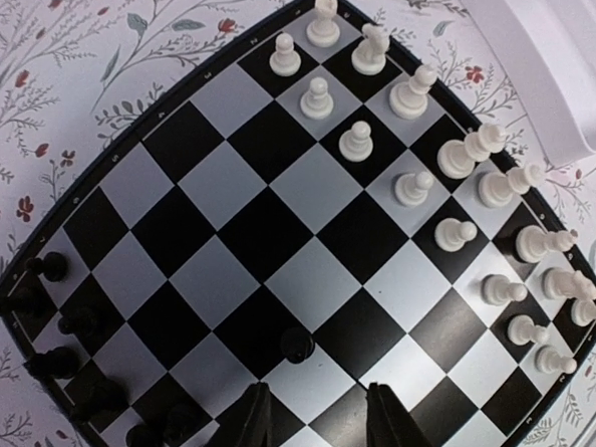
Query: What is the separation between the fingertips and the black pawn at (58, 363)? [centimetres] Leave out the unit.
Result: 13.5
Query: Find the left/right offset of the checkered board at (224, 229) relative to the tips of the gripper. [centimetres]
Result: left 4.4
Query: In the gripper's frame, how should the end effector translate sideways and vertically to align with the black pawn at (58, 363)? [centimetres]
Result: left 12.9, down 2.9
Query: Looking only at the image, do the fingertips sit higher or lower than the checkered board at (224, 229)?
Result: lower
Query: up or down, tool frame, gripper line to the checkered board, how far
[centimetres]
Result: up 2.0
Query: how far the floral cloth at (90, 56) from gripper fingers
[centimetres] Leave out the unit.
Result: 24.1
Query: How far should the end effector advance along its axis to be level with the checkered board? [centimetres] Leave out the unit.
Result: 7.5
